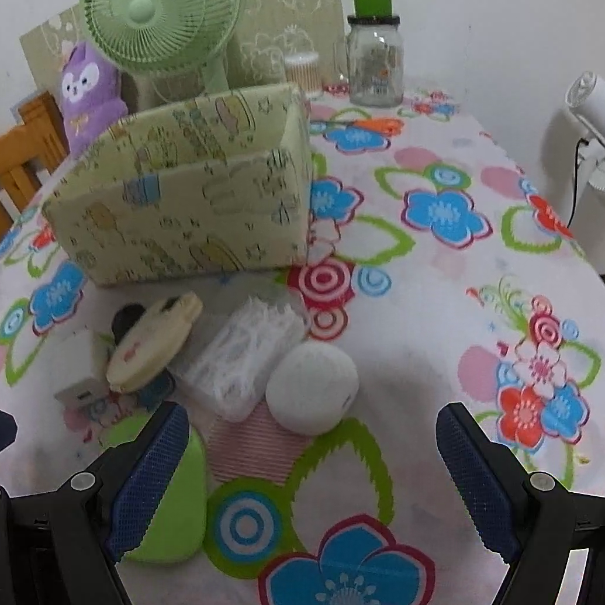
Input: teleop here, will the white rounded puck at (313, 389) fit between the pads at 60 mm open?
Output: yes
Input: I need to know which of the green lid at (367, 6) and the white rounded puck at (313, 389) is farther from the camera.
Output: The green lid, by depth.
